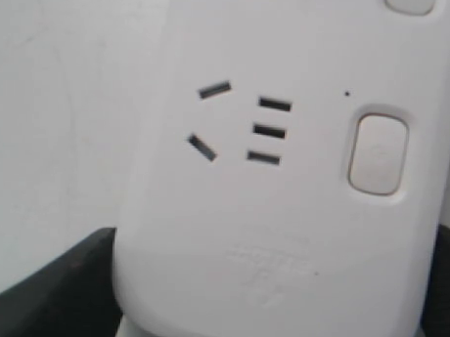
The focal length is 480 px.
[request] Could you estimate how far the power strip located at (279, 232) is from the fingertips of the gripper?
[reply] Looks like 0.017 metres.
